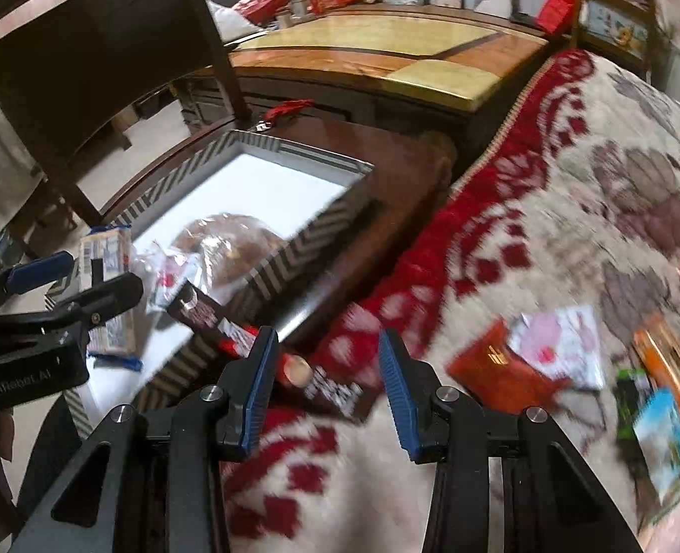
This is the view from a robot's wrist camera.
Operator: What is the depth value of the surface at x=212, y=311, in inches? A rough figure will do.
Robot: 7 inches
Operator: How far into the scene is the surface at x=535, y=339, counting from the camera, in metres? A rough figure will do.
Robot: 0.18 metres
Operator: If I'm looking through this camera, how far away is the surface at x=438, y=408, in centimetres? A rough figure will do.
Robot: 7 centimetres
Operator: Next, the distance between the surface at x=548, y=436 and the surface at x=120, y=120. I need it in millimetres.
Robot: 2633 millimetres
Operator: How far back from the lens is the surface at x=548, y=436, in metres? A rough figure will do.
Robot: 0.05 metres
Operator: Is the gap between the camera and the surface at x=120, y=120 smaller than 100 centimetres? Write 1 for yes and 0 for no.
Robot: 0
